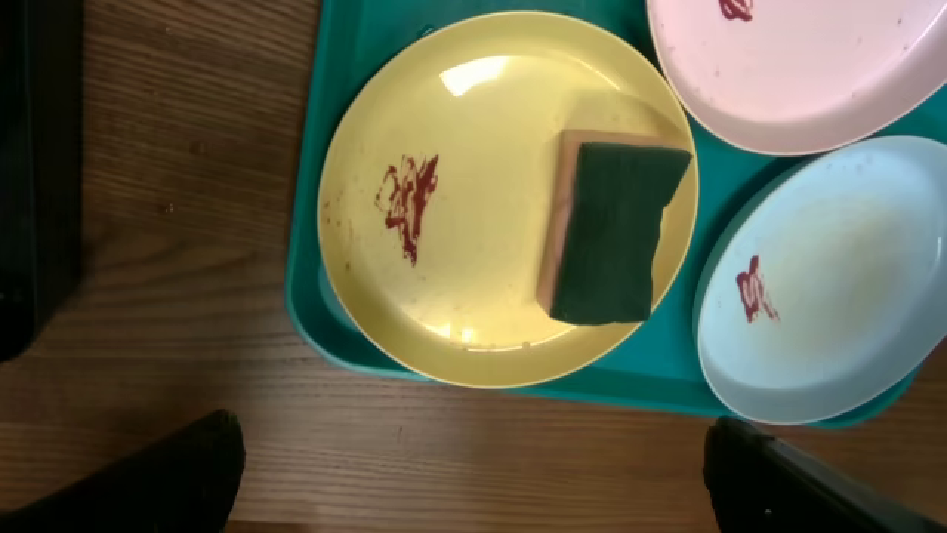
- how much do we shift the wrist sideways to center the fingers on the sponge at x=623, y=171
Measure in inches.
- 2.7 in to the right.
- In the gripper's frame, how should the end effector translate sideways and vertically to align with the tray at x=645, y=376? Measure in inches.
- 4.3 in to the right and 4.9 in down.
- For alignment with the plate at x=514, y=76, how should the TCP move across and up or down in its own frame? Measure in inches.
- 0.7 in to the right and 2.1 in up.
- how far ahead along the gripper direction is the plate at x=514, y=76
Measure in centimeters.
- 17.0 cm.
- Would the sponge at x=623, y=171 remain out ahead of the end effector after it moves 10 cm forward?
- Yes.
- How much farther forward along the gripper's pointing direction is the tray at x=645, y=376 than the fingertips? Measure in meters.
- 0.174 m.
